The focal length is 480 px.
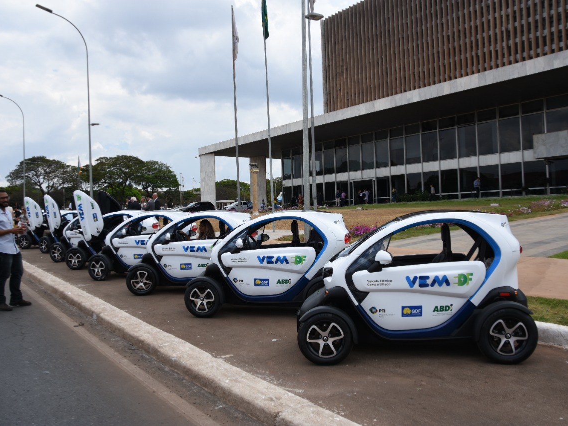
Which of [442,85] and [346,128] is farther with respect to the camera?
[346,128]

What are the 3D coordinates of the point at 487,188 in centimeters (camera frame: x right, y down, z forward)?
(1457, -175, 3380)

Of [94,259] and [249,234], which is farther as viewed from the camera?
[94,259]

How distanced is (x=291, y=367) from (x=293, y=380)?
411 millimetres

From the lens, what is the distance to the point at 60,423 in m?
3.84

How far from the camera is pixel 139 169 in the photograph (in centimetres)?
7900

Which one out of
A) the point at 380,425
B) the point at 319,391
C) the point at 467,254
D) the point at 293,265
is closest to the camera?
the point at 380,425

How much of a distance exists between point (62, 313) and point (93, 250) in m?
5.06

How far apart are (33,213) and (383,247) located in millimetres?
16853

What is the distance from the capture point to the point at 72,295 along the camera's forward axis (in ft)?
29.4

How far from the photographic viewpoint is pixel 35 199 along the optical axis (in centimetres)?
7078

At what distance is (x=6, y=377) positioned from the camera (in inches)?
194

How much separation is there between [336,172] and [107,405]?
138 ft

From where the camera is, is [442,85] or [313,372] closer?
[313,372]

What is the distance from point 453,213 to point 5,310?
24.1ft

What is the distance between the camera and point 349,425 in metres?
3.46

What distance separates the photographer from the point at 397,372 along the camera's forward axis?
474 centimetres

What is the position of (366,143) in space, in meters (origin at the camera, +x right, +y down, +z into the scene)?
(7.37, -6.20, 42.47)

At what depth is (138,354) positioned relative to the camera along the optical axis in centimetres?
573

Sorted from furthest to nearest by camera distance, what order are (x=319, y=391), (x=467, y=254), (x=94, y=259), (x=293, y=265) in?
(x=94, y=259), (x=293, y=265), (x=467, y=254), (x=319, y=391)

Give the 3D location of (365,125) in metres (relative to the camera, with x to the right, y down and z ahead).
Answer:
(6.76, -7.20, 39.20)

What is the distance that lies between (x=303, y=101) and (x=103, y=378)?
11163 mm

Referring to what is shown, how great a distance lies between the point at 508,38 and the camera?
5328cm
